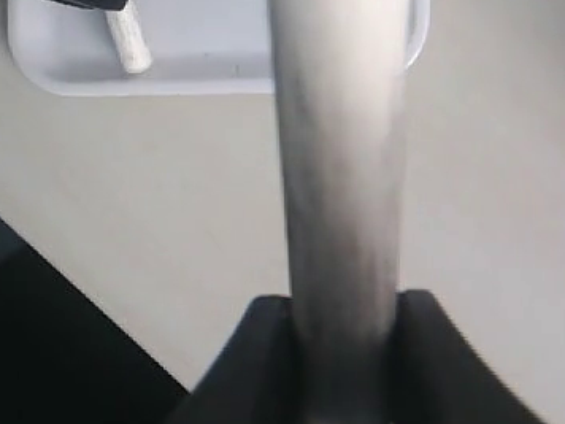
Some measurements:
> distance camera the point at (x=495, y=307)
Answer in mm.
338
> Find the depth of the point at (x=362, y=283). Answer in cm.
9.9
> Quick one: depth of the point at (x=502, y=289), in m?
0.336
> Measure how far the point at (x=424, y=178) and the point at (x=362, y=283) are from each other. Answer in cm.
24.7
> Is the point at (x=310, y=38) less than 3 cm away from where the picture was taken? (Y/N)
N.
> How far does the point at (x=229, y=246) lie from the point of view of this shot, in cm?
36.7
